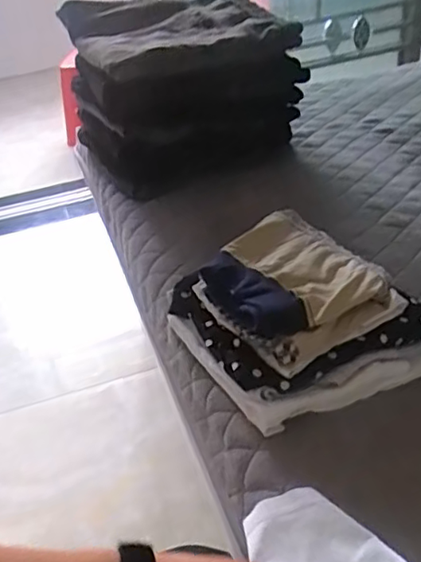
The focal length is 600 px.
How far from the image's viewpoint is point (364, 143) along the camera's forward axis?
1.116 meters

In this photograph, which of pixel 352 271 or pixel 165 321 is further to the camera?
pixel 165 321

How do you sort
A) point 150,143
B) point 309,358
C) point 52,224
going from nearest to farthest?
point 309,358, point 150,143, point 52,224

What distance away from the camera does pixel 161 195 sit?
1000 millimetres

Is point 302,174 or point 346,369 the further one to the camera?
point 302,174

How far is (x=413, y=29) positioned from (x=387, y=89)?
1.121 meters

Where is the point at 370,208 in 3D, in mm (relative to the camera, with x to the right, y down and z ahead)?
(248, -112, 942)

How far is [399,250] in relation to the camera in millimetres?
857

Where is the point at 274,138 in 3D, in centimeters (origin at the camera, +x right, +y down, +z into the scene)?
(11.0, -24.5, 102.5)

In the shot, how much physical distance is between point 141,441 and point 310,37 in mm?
1532

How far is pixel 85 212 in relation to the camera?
2067mm

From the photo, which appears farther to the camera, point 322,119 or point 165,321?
point 322,119

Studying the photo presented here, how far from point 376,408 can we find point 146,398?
77.2 centimetres

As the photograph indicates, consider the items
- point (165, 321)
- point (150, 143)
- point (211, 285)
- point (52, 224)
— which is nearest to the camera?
point (211, 285)

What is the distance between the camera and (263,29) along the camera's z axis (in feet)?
3.157

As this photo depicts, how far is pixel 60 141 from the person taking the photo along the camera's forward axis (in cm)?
272.0

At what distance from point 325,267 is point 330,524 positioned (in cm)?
26.2

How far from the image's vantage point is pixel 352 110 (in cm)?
123.8

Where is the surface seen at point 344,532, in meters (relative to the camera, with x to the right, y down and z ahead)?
(0.107, 0.201, 0.487)

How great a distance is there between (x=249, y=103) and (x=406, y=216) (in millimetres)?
304

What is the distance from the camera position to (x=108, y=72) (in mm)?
877

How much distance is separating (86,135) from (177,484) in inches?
27.34

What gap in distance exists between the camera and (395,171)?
40.62 inches
